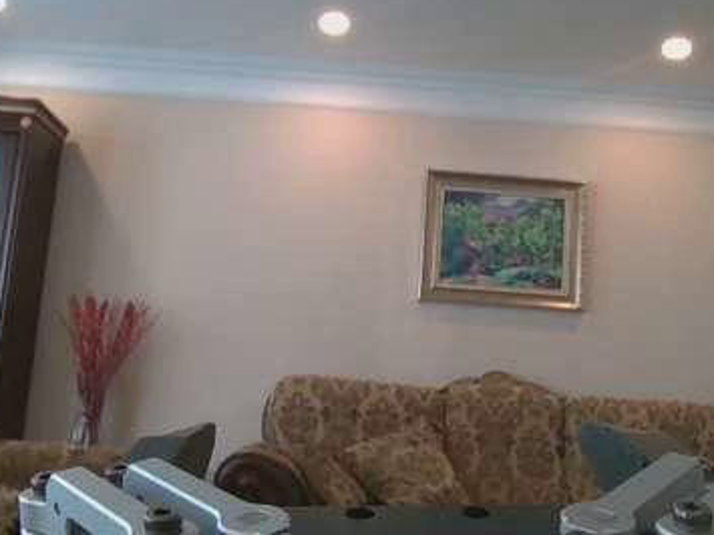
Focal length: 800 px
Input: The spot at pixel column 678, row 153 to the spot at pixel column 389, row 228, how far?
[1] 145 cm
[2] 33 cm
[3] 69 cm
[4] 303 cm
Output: 1
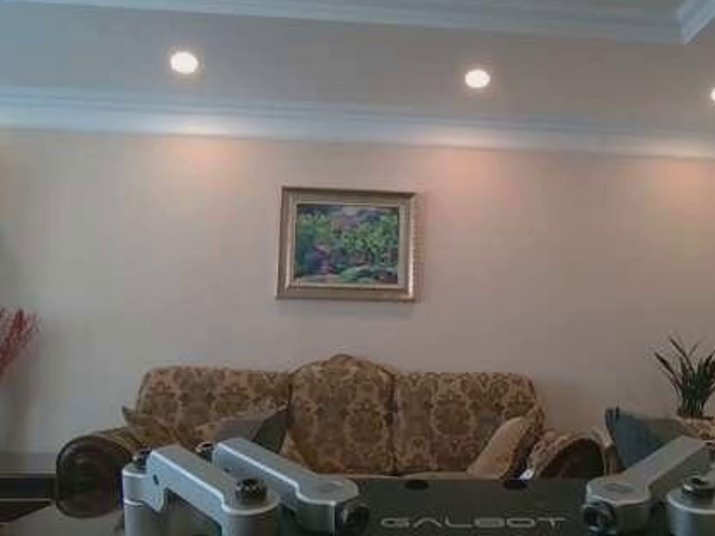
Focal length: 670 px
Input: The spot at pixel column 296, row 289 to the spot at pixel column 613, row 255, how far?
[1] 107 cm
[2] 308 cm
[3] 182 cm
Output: 3
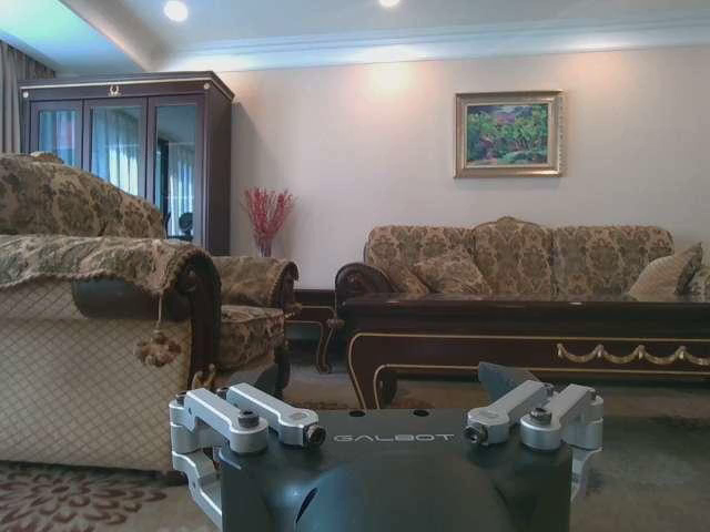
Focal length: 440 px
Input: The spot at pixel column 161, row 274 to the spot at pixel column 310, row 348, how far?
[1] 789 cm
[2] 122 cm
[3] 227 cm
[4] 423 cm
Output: 3
